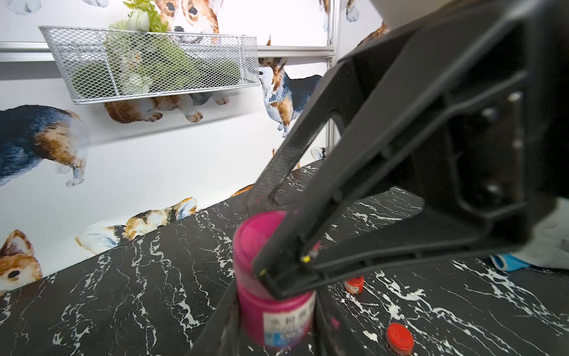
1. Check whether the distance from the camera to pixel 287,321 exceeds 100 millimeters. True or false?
False.
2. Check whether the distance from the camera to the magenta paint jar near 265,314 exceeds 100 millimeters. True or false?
False.
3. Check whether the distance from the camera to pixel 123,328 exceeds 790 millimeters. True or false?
False.
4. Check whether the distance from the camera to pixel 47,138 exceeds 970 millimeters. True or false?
False.
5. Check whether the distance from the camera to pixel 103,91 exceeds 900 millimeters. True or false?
False.
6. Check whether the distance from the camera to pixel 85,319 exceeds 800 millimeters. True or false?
False.
